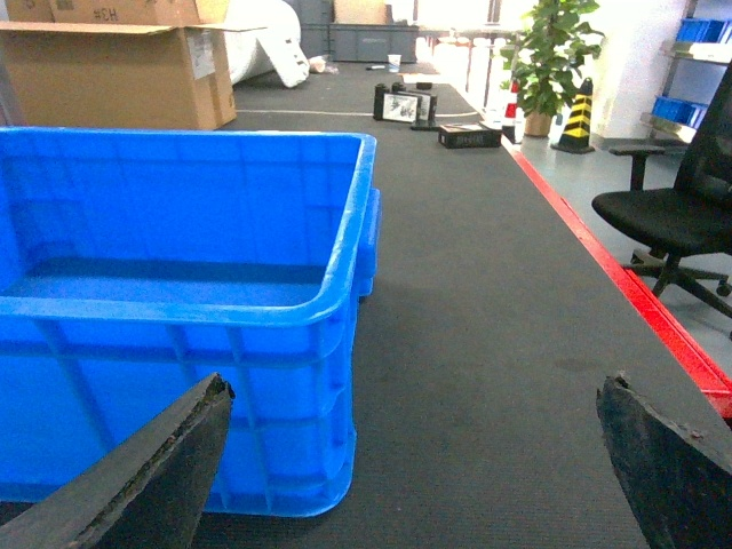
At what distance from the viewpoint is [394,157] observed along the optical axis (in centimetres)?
100.7

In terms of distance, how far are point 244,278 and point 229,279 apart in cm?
1.7

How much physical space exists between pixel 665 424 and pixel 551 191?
33.13 inches

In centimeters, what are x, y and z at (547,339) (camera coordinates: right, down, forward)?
(17.5, 5.6, 46.2)

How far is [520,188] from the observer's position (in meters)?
0.859

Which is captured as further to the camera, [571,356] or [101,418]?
[571,356]

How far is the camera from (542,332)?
0.471 meters

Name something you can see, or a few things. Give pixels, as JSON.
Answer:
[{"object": "office chair", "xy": [681, 211]}, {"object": "potted plant", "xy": [549, 58]}, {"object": "striped cone", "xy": [574, 114]}]

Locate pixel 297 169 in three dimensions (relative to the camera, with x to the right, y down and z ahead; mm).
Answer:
(-82, -123, 491)

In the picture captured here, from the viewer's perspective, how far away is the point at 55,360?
22.9cm

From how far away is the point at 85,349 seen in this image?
0.227 meters

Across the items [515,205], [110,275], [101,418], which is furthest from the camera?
[515,205]

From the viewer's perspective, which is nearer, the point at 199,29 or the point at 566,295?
the point at 566,295

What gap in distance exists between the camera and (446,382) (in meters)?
0.404

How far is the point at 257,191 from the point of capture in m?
0.506

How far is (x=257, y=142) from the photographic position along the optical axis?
0.479 m

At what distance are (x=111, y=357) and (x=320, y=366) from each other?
10.4cm

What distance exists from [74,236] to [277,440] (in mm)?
443
